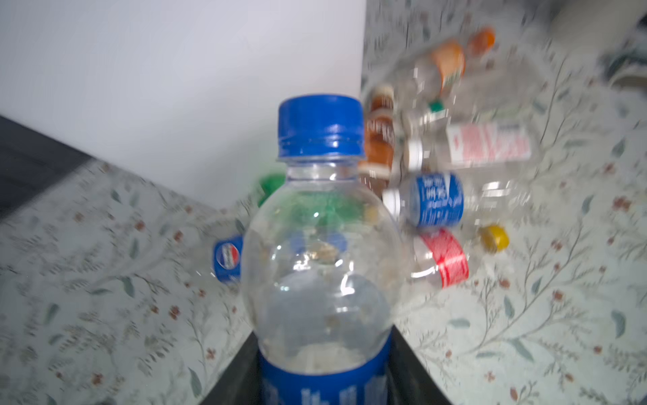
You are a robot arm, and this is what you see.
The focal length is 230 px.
Q1. Looking at this photo, what's the depth of the point at 144,136?
A1. about 19.1 cm

Q2. dist the point at 144,136 to the point at 126,18?
A2. about 8.7 cm

Q3. How far is the point at 581,18 from where the picture was taken?
A3. about 32.6 cm

Q4. How far from the camera would you say the point at 533,367 is?
A4. about 25.2 cm

Q5. So how far is the point at 581,18 from the point at 105,221?
A5. about 79.3 cm

Q6. between the point at 126,18 and the point at 105,221 which is further from camera
A6. the point at 105,221

Q7. Looking at this photo, what's the depth of the point at 438,154?
A7. about 29.7 cm

